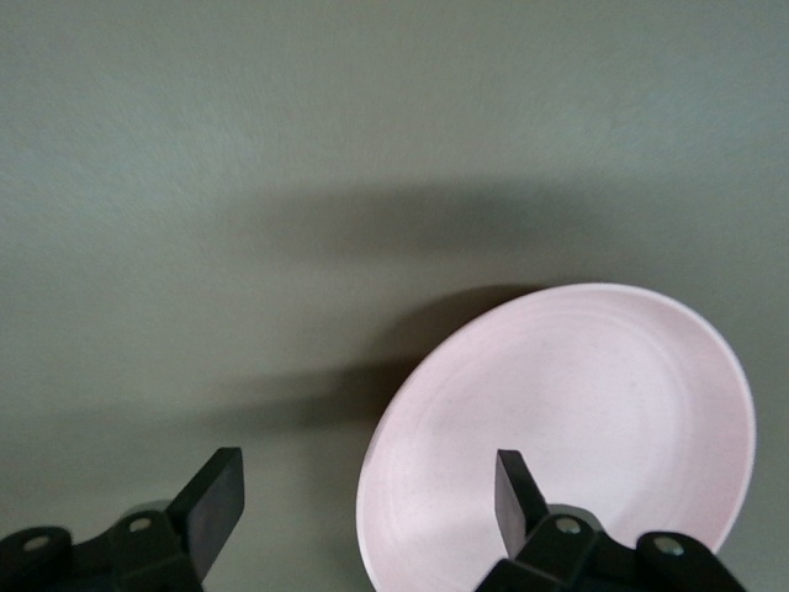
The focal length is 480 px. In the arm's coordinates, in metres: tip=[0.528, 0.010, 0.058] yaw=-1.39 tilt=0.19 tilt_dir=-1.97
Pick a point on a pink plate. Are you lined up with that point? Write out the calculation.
Pink plate: pixel (580, 421)
Spot straight below the gripper: (355, 408)
Offset right in the picture ≈ 0.114 m
Offset up in the picture ≈ -0.016 m
Picture right, in the arm's axes = (cos(yaw), sin(yaw)) = (cos(-1.39), sin(-1.39)) = (0.180, -0.984)
Picture up, in the arm's axes = (-sin(yaw), cos(yaw)) = (0.984, 0.180)
Move = offset right × picture right + offset up × picture up = 0.114 × (0.180, -0.984) + (-0.016) × (0.984, 0.180) = (0.005, -0.115) m
Goal = tip + move = (0.528, 0.010) + (0.005, -0.115) = (0.533, -0.105) m
Length of the move = √(0.005² + (-0.115)²) = 0.115 m
Lined up (within 0.02 m)? 0.115 ≥ 0.02, so no
